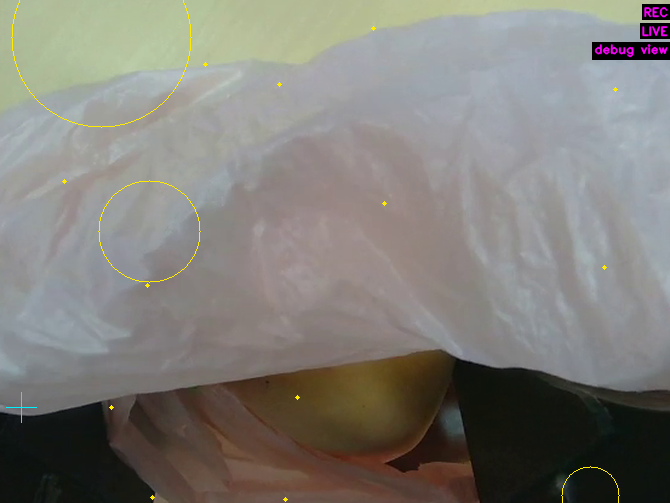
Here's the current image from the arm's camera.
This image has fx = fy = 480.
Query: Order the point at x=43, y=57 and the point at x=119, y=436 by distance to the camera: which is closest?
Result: In the depth comparison of the point at x=43, y=57 and the point at x=119, y=436, the closer one is the point at x=119, y=436.
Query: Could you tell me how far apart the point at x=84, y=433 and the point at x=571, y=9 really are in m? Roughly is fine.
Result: A straight line from the point at x=84, y=433 to the point at x=571, y=9 would be 0.30 m long.
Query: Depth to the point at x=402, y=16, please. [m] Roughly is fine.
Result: In this image, the depth of the point at x=402, y=16 is roughly 0.25 m.
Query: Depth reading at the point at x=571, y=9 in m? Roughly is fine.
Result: The point at x=571, y=9 is at a depth of 0.26 m.
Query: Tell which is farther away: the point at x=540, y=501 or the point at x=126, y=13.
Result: Of the point at x=540, y=501 and the point at x=126, y=13, the one sitting further away is the point at x=126, y=13.
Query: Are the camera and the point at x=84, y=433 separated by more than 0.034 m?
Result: Yes
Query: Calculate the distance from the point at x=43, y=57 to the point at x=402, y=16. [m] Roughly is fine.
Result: The direct distance between the point at x=43, y=57 and the point at x=402, y=16 works out to 0.18 m.
